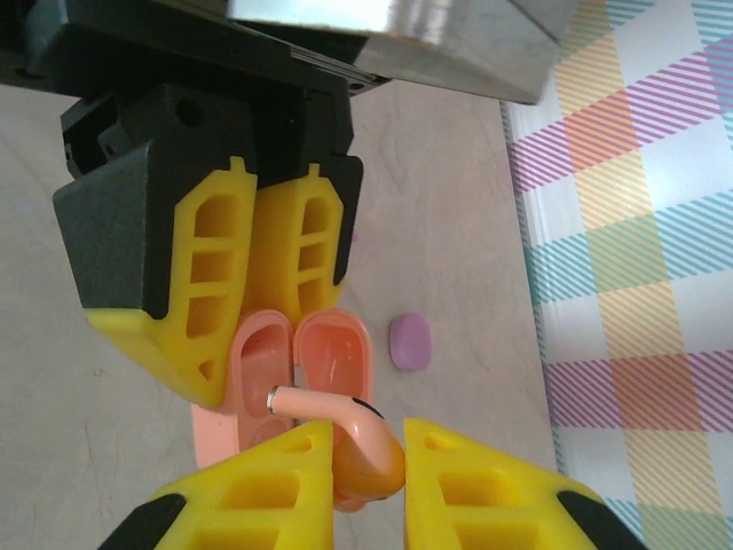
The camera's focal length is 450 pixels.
Measured from the camera, point x=84, y=138 is 12 cm away.
In terms of distance to the camera, between point x=246, y=499 and point x=680, y=317 the larger belongs to point x=680, y=317.
The estimated depth of point x=479, y=249 from the camera is 60 cm.
The distance from the camera to point x=541, y=246 is 67 cm.
In camera coordinates, point x=170, y=47 has a depth of 8 cm.
In this image, the depth of point x=717, y=206 is roughly 51 cm.
Straight-line distance, point x=170, y=47 to point x=246, y=499: 8 cm.
The distance from point x=717, y=206 to point x=680, y=317 is 13 cm.
